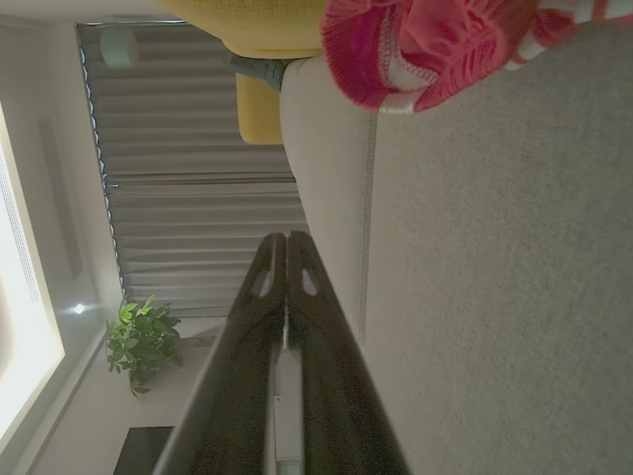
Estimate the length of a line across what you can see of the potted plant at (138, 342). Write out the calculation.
True span: about 70.8 cm
Edges: (110, 366), (172, 316)
Span in pixels = sqrt((172 - 110)^2 + (366 - 316)^2) = 80 px
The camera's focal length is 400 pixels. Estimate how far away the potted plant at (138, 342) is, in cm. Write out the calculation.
Depth = focal length * true span / span in pixels = 400 * 70.8 / 80 = 354.0 cm
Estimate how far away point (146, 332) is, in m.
3.643
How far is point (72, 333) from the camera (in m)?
3.870
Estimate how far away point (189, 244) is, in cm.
423.2
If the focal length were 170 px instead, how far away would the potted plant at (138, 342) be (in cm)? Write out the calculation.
Depth = focal length * true span / span in pixels = 170 * 70.8 / 80 = 150.4 cm
